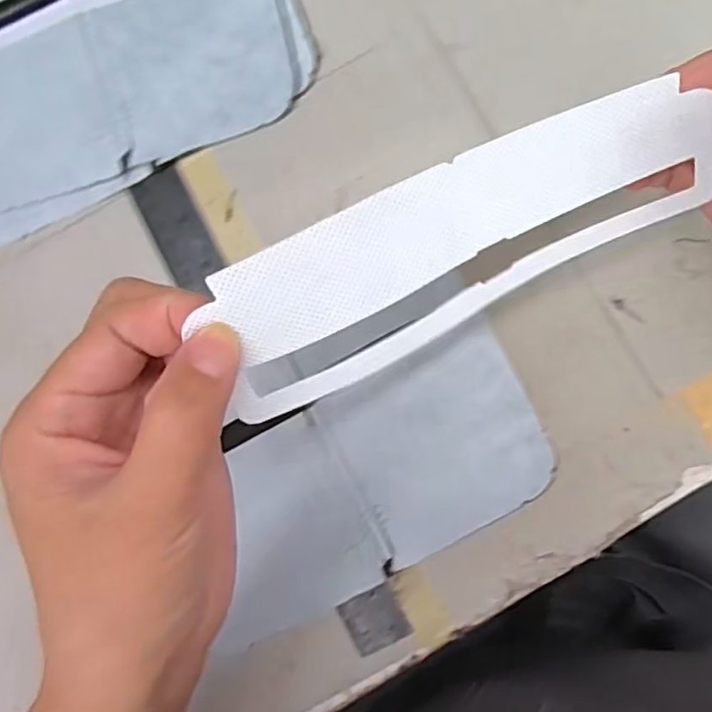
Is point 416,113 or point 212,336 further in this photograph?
point 416,113

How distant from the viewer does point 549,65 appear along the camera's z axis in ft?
0.903

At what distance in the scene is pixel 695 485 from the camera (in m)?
0.279

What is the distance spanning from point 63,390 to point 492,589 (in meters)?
0.207

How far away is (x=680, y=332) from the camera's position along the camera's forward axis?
10.82 inches

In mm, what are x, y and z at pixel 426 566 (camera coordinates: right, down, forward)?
(35, 99, 308)

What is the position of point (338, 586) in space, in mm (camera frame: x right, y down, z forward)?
(-6, 110, 319)

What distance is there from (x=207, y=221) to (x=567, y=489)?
21.7cm

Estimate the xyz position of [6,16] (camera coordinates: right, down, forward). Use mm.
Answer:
(-173, -171, 333)

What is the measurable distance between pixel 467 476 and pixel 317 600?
0.095 meters

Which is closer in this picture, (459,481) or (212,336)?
(212,336)

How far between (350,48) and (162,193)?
118 millimetres

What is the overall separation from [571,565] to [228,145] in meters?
0.259

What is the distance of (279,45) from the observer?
0.307 metres

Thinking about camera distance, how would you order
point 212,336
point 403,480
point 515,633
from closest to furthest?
1. point 212,336
2. point 403,480
3. point 515,633

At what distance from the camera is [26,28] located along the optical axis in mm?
329

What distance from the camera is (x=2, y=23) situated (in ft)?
1.094

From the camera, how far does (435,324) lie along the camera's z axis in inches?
8.12

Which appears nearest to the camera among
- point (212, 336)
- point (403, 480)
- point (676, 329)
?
point (212, 336)

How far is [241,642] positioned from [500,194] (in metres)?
0.255

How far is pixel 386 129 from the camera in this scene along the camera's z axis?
0.299m

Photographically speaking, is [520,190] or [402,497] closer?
[520,190]

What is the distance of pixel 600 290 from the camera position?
0.281 metres
